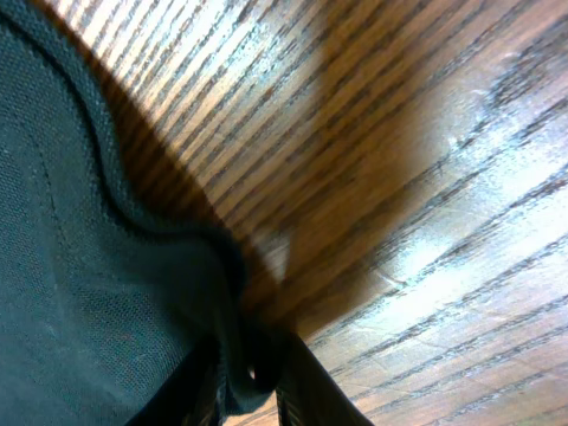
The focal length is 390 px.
1. Checking: how far is pixel 350,295 from my camera right now?
3.4 inches
2. Is pixel 173,294 in excess of 8 inches from the lens? Reply YES or NO.
NO
3. Tell me the distance between the camera and pixel 430,407.
4.1 inches
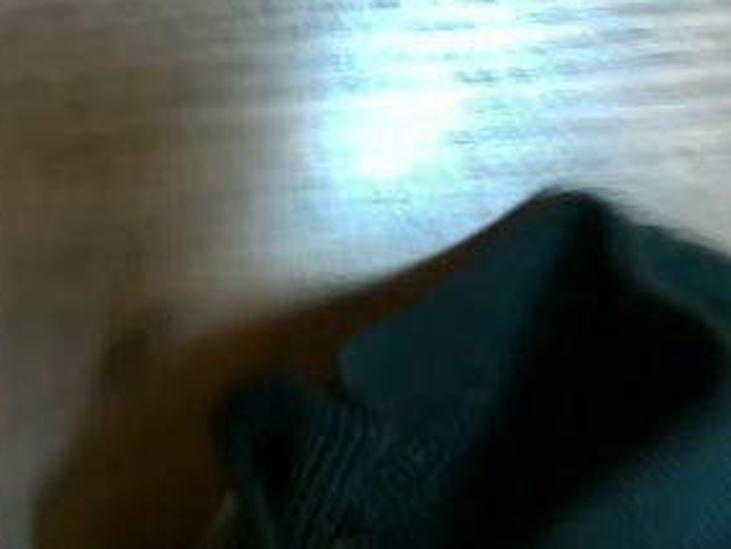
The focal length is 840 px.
4. Checking: how far is pixel 334,111 from my camera right now?
5.6 inches
5. Is pixel 439,37 in excess of 3 inches from the lens? Reply YES or NO.
YES
6. Tell me the distance between the camera and pixel 224,293.
5.7 inches
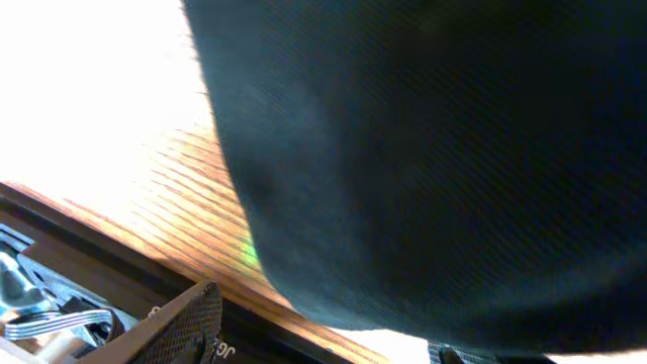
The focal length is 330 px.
7. Checking: how far is pixel 502,328 from my camera right now?
2.6 inches
8. Is pixel 58,163 in excess of 14 inches from the lens? Reply YES or NO.
NO
9. Tell me the distance between the camera and pixel 117,67.
4.1 inches
